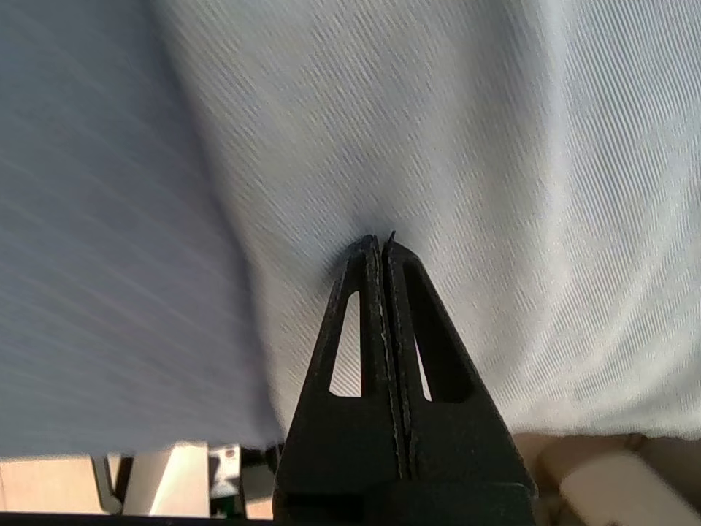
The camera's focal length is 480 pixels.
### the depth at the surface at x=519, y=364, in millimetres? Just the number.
176

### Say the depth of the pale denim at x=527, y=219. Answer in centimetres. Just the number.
13.4

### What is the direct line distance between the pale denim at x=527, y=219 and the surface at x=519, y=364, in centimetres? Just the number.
6.7

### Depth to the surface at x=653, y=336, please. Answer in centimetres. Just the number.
19.8

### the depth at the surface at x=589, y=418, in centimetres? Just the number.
23.7

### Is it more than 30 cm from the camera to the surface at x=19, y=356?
Nope

